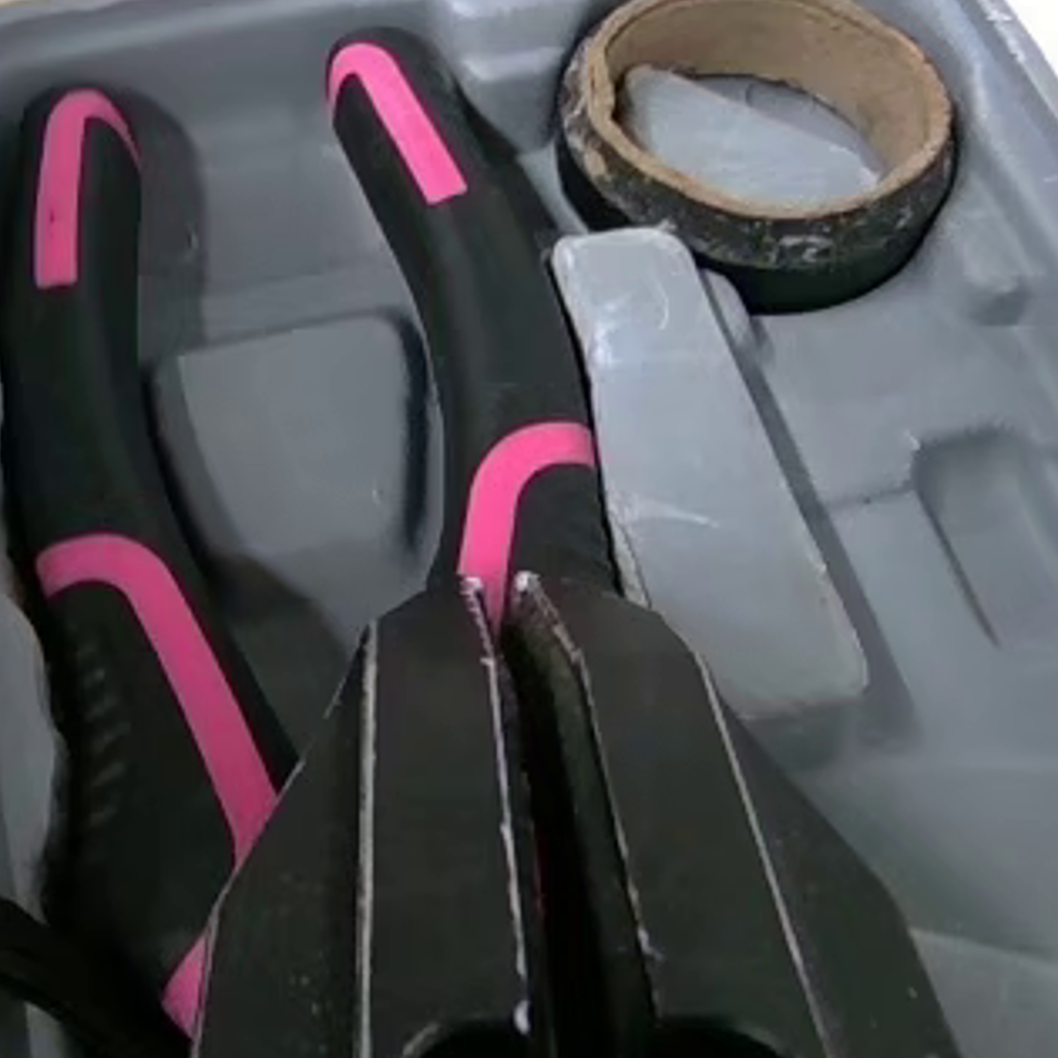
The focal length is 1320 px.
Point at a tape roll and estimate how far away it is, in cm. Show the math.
Position in the image: (760, 132)
Endpoints: (606, 17), (921, 235)
Apparent span = √((921 - 606)² + (235 - 17)²) = 383 px
Actual span ≈ 3.8 cm
Depth = focal length × actual span / apparent span = 1320 × 3.8 / 383 = 13.1 cm
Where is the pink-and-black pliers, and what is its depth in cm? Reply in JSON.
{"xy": [109, 616], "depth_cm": 10.6}
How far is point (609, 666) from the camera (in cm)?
7.9
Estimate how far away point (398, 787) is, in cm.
6.8
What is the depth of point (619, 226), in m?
0.13
